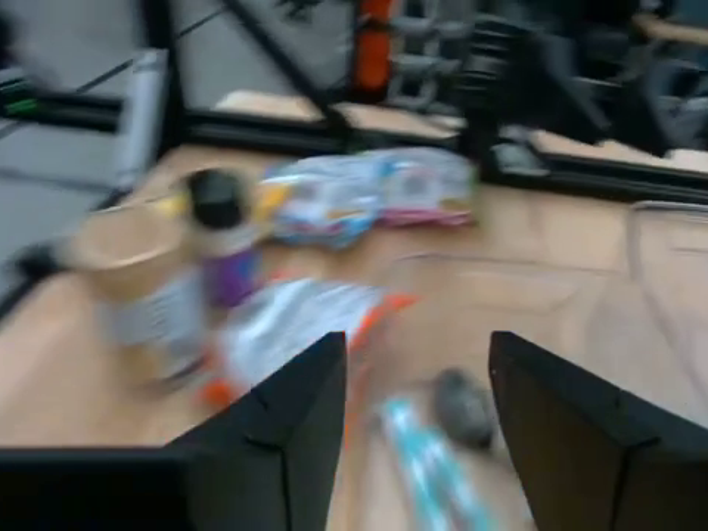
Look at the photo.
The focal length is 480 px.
camera depth of the orange packet @ (x=295, y=319):
31.6 centimeters
depth reading for the point at (x=167, y=133):
57.5 centimeters
depth at the point at (x=338, y=185):
45.3 centimeters
camera-to-point at (x=696, y=198) distance:
54.1 centimeters
the point at (x=83, y=272) z-depth:
25.6 centimeters
